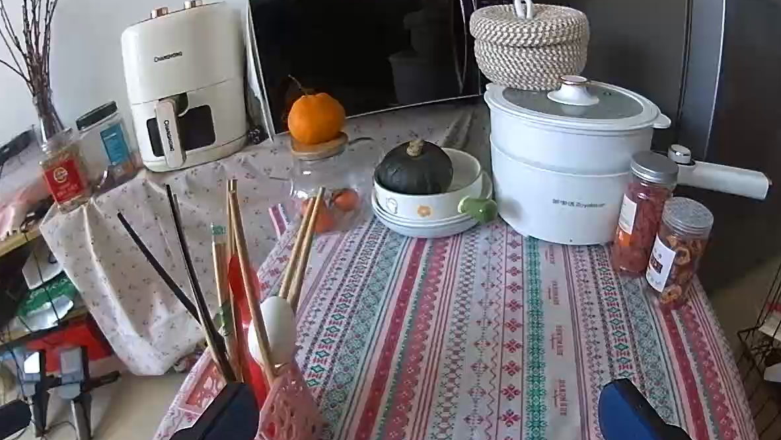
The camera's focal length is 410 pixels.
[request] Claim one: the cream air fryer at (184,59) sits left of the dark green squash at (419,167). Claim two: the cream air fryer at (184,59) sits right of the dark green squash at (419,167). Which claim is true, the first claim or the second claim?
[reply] The first claim.
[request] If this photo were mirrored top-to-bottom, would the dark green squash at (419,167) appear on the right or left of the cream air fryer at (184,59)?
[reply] Right.
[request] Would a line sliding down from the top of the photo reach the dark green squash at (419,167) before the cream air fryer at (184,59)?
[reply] No.
